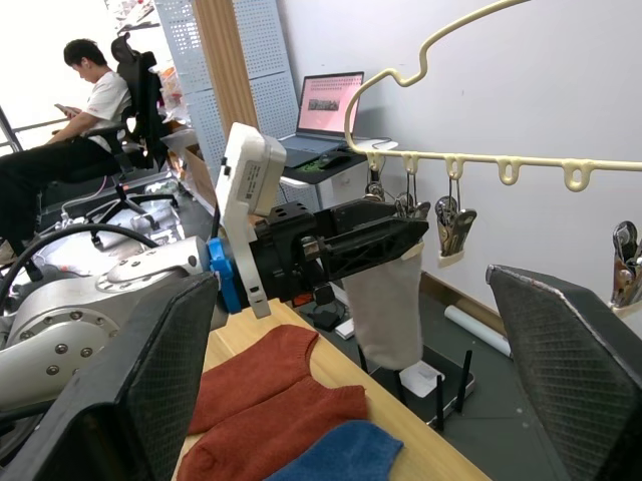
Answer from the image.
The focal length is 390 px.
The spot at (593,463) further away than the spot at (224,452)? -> no
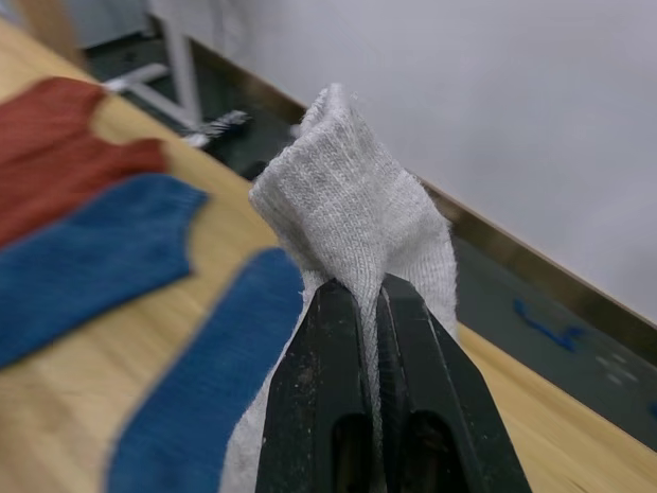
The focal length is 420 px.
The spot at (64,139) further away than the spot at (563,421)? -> yes
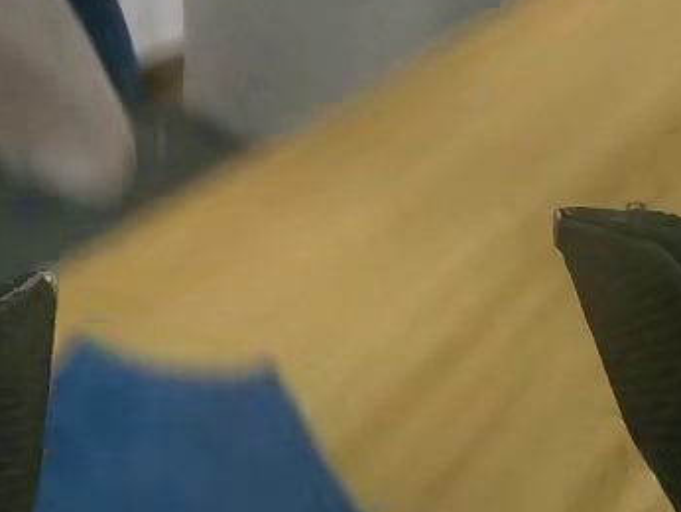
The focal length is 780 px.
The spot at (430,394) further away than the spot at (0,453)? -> yes
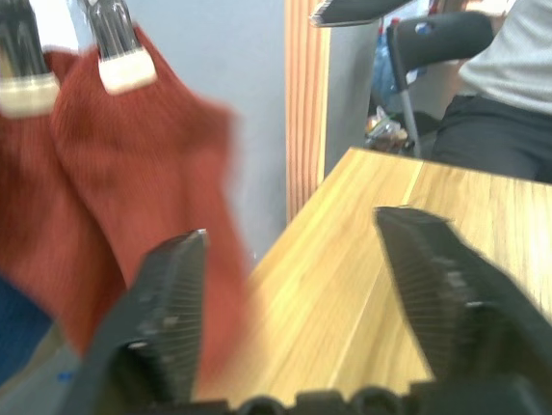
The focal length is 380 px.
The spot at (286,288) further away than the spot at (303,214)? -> no
